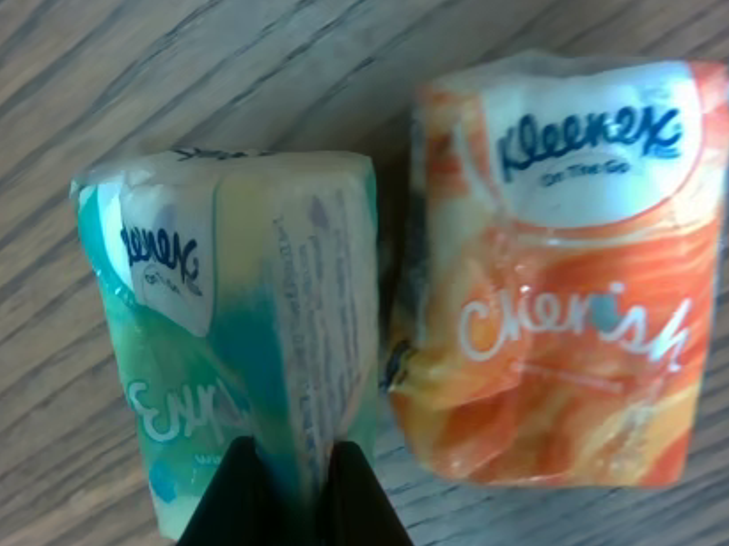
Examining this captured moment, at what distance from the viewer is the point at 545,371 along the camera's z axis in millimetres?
103

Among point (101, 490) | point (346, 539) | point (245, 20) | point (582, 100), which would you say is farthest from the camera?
point (101, 490)

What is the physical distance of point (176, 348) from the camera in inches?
3.60

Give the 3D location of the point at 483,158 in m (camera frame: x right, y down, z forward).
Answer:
(0.019, -0.018, 0.093)

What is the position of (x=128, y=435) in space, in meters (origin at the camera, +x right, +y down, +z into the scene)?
(-0.057, 0.039, 0.135)

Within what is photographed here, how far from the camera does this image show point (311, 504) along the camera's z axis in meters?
0.082

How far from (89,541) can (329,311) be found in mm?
109

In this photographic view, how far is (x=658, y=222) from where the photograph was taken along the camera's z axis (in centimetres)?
9.3

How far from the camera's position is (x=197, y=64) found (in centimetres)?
11.4

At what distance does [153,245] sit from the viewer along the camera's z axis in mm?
85

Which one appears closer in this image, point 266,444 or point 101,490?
point 266,444

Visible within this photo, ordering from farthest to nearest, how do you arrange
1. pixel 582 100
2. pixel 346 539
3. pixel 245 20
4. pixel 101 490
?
pixel 101 490 > pixel 245 20 > pixel 582 100 > pixel 346 539

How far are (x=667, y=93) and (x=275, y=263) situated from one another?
6.3cm

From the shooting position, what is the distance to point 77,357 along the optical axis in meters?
0.130

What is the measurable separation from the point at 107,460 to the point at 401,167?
3.91 inches

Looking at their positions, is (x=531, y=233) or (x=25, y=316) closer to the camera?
(x=531, y=233)

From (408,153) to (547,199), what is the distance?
36 millimetres

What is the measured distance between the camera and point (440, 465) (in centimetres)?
11.2

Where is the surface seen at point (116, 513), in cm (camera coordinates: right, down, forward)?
(-6.3, 6.0, 14.1)

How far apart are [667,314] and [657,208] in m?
0.018

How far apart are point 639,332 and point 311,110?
7.3 centimetres

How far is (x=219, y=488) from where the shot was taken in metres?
0.074

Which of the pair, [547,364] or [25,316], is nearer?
[547,364]
